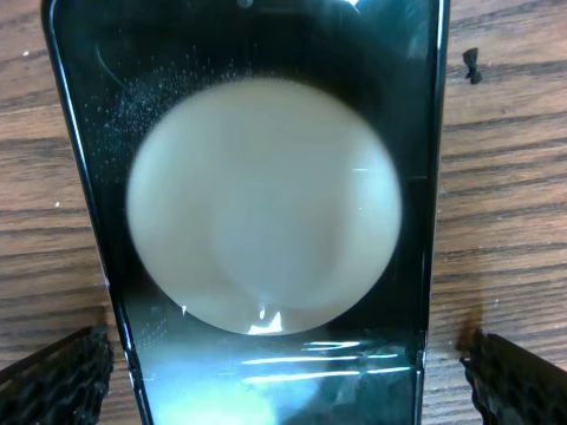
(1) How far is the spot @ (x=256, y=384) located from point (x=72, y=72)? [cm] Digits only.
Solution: 8.1
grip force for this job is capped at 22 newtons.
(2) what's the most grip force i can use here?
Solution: you can use up to 22 newtons.
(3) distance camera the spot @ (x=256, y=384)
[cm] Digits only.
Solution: 9.6
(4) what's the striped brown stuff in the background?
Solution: it's a wood-grain surface, like a tabletop.
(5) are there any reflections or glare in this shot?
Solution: yes, bright glare near the bottom
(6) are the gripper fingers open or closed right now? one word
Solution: open
